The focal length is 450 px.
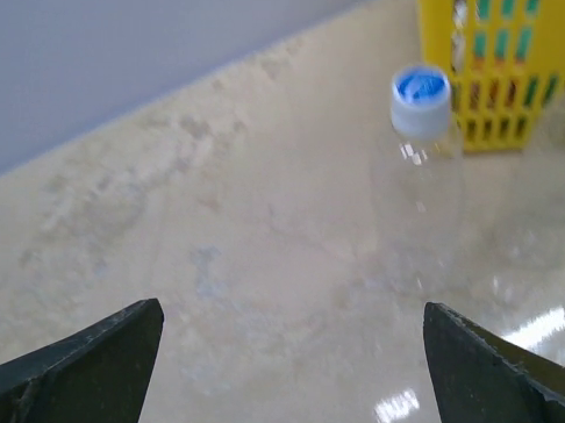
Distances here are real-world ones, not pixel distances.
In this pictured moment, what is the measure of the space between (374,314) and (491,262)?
0.113m

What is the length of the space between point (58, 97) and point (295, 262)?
351mm

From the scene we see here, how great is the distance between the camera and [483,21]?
0.997 feet

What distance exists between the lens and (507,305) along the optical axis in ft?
1.195

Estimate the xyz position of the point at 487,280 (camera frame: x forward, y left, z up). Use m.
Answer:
(0.379, -0.178, -0.060)

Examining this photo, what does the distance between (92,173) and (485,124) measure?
17.27 inches

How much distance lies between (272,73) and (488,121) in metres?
0.278

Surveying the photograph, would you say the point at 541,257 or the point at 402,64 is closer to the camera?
the point at 541,257

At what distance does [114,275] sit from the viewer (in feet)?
1.550

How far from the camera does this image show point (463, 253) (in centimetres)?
39.6

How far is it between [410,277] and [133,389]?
304 millimetres

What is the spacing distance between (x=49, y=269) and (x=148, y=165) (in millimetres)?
154

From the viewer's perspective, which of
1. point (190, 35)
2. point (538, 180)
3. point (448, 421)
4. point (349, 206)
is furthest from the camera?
point (190, 35)

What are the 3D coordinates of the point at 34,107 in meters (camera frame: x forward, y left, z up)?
(0.554, 0.289, 0.121)

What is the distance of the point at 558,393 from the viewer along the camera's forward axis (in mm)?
71

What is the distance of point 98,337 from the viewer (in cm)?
10.9

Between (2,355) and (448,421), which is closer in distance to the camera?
(448,421)

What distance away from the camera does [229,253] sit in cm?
45.4

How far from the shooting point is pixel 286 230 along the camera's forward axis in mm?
452

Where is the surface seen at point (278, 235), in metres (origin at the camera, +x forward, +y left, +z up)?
(0.452, 0.004, -0.024)

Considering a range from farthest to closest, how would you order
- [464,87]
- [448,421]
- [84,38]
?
[84,38]
[464,87]
[448,421]

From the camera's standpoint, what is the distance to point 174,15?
0.538m

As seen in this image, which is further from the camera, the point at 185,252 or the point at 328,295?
the point at 185,252
